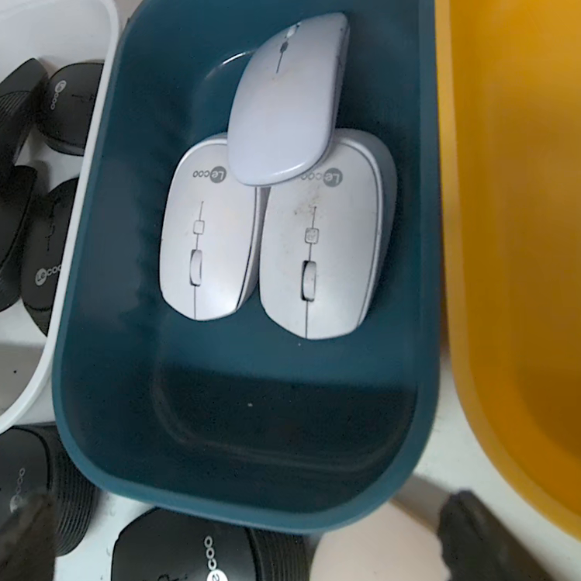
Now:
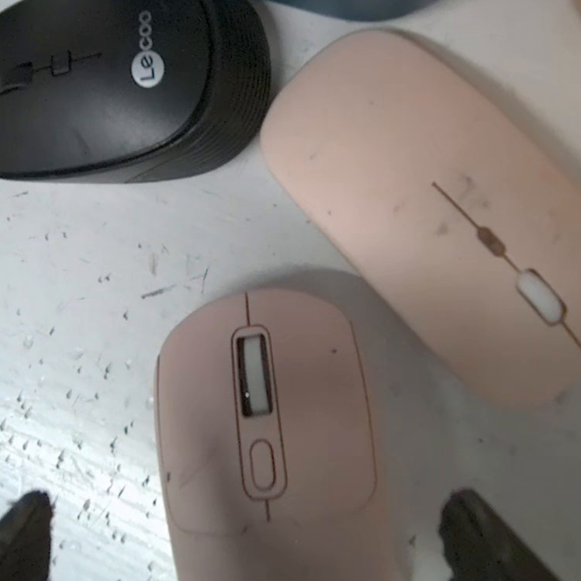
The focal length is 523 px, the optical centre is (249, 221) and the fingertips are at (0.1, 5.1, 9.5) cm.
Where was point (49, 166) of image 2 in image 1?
out of view
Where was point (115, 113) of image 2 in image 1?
out of view
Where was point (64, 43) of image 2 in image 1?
[162, 568]
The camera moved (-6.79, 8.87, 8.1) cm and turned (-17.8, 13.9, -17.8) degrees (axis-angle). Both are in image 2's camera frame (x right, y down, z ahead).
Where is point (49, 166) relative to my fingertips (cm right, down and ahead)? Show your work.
Same point in image 1: out of view, so can't triangulate
Depth ~ 15.4 cm
Right of the camera = (x - centre x) * depth / focal length = (49 - 249) * 15.4 / 523 = -5.9 cm
Down from the camera = (y - centre y) * depth / focal length = (166 - 221) * 15.4 / 523 = -1.6 cm
Offset = (right, down, depth) - fingertips = (-5.9, -1.6, 15.4) - (0.1, 5.1, 9.5) = (-6.0, -6.7, 5.9) cm
Would closing now pinch that exact spot? no
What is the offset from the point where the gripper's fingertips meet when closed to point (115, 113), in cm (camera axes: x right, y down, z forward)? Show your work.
Same point in image 1: out of view, so can't triangulate
Depth ~ 14.6 cm
Right of the camera ~ -3.7 cm
Down from the camera ~ -2.8 cm
Offset = (right, down, depth) - fingertips = (-3.7, -2.8, 14.6) - (0.1, 5.1, 9.5) = (-3.8, -7.9, 5.1) cm
Would closing now pinch that exact spot? no
